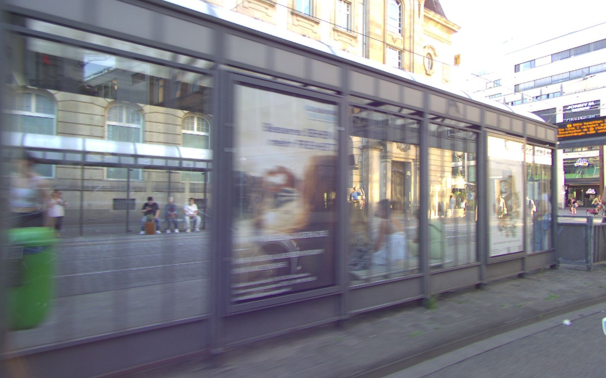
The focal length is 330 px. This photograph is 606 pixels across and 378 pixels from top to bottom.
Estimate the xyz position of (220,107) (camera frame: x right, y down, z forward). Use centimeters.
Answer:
(-63, -60, 252)

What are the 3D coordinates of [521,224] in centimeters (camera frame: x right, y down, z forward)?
(359, 57, 550)

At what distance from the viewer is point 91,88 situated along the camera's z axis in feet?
11.3

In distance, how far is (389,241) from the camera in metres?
4.09

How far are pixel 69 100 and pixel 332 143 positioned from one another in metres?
2.10

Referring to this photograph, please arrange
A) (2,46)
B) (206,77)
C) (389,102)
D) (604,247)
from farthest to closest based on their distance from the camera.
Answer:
(604,247), (389,102), (206,77), (2,46)

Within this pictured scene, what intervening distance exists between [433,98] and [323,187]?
2.04 meters

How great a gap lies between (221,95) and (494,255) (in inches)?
178

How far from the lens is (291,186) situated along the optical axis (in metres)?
3.01

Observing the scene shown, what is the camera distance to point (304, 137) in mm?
3112

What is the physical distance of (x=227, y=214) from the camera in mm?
2539

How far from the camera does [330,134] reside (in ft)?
10.7

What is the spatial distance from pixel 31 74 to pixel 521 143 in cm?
662

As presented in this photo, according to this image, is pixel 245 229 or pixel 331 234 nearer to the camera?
pixel 245 229

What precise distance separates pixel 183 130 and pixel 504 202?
15427mm

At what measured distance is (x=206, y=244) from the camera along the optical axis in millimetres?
9184

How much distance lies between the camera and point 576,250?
5924 mm

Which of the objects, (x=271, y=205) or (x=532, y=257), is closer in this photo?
(x=271, y=205)

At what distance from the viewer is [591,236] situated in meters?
6.24

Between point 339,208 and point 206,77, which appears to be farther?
point 339,208

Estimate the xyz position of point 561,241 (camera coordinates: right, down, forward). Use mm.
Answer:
(4790, 934, 6201)

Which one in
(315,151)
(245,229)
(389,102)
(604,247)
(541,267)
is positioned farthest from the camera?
(604,247)

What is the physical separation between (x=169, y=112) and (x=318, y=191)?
1.47 m
